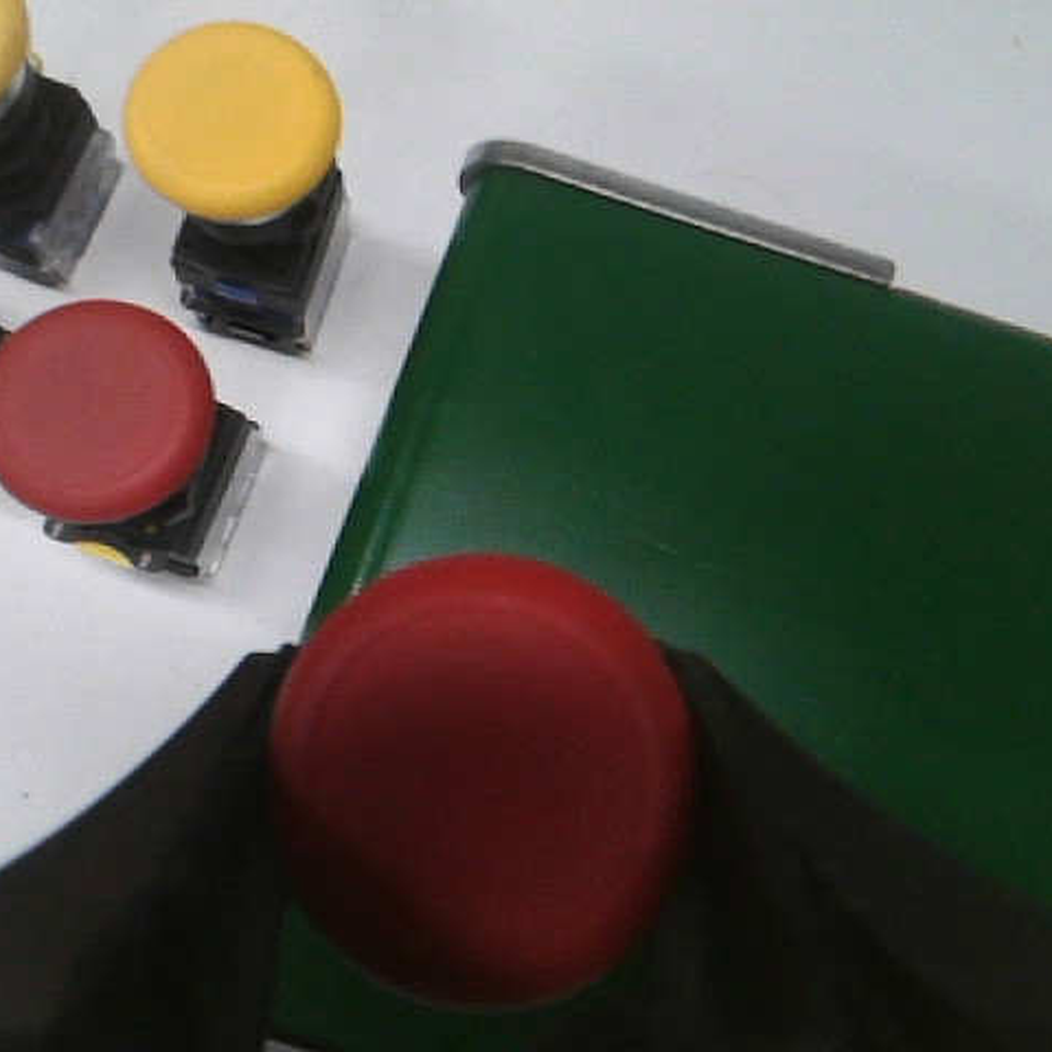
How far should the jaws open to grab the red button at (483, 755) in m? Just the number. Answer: 0.040
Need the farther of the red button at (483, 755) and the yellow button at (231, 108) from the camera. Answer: yellow button
